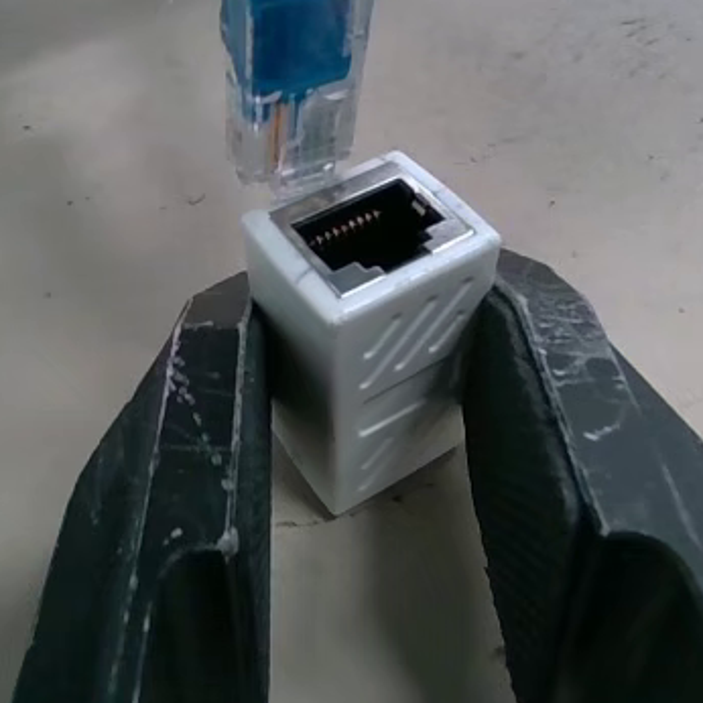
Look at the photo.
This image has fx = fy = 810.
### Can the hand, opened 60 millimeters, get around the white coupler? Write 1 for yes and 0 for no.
1

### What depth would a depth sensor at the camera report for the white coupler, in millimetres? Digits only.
71

